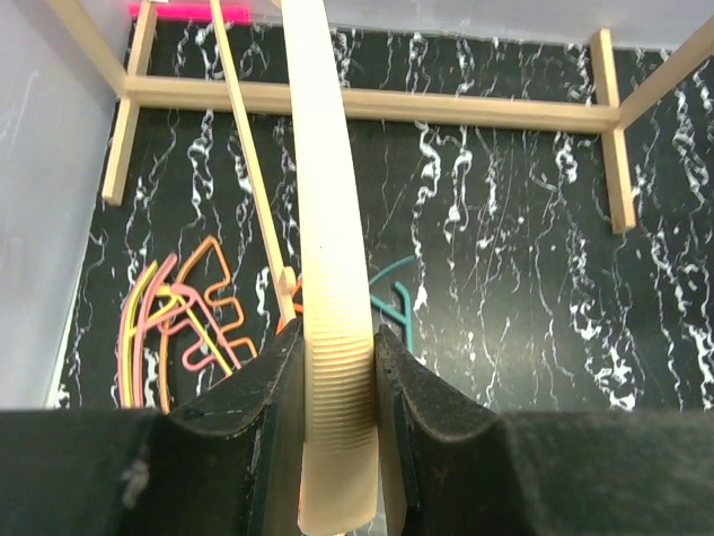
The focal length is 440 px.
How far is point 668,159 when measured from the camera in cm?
55.7

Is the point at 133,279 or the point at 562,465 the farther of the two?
the point at 133,279

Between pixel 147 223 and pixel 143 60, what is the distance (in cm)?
21.5

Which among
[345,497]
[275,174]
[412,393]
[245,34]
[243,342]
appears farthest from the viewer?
[245,34]

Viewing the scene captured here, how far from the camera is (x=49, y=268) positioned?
0.47 m

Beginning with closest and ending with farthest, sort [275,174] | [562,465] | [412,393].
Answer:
[562,465] → [412,393] → [275,174]

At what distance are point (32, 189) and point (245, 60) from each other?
0.29 meters

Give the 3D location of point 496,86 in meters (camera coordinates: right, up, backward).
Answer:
(0.181, 0.234, -0.573)

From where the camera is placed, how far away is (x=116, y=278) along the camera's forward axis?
0.49 metres

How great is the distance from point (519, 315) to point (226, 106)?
42.4 cm

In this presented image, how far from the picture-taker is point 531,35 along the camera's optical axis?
59.3 cm

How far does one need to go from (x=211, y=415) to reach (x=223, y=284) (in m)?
0.44

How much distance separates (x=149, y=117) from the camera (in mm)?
539

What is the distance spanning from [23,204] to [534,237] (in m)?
0.55

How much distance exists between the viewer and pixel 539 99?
57.1 centimetres

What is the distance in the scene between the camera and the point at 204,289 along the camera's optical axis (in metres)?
0.49

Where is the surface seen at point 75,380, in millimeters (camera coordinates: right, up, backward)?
(-300, -120, -459)

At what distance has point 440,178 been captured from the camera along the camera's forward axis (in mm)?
537

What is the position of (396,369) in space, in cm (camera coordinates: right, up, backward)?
(0.9, -2.2, -9.8)

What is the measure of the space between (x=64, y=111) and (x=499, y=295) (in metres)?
0.52

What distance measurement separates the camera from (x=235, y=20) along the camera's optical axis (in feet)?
1.91

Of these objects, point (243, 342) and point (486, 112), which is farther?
point (486, 112)

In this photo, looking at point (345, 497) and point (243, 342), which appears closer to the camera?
point (345, 497)
